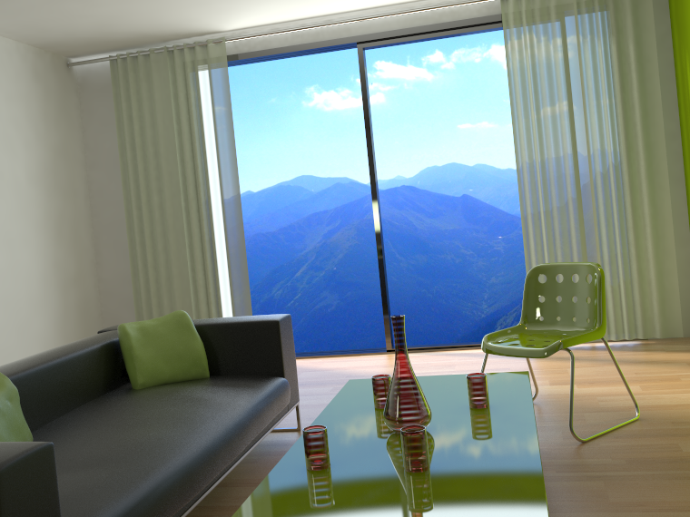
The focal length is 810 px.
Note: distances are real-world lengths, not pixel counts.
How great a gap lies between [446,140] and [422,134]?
37cm

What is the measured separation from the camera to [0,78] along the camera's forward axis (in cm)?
560

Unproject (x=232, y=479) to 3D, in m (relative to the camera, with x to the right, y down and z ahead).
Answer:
(-0.49, 0.97, 3.56)

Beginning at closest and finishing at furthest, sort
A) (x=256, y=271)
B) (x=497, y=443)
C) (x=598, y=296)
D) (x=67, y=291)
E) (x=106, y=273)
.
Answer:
(x=497, y=443)
(x=598, y=296)
(x=67, y=291)
(x=106, y=273)
(x=256, y=271)

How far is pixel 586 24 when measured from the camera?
5.72 m

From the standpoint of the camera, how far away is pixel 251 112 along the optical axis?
12.2m

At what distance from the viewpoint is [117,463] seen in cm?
267

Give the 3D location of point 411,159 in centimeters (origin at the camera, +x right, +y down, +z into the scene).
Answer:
(102, -152, 1233)

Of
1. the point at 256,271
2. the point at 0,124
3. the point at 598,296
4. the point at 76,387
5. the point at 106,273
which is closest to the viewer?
the point at 76,387

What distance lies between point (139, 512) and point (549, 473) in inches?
66.8

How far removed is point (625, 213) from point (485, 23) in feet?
5.66

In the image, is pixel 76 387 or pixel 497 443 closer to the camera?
pixel 497 443

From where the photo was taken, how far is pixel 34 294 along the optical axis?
5.84 m

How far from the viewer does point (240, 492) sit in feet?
11.1

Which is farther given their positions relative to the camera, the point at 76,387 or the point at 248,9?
the point at 248,9

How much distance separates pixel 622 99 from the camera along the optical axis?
5.72 m

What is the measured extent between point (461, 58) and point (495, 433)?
1014 cm

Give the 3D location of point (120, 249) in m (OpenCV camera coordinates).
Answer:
(-1.89, -0.07, 6.69)

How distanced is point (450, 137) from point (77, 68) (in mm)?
6776

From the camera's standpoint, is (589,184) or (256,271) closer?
(589,184)

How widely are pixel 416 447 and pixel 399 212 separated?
10141 millimetres

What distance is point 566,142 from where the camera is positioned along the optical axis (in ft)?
19.0

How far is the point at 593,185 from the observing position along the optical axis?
19.0 ft
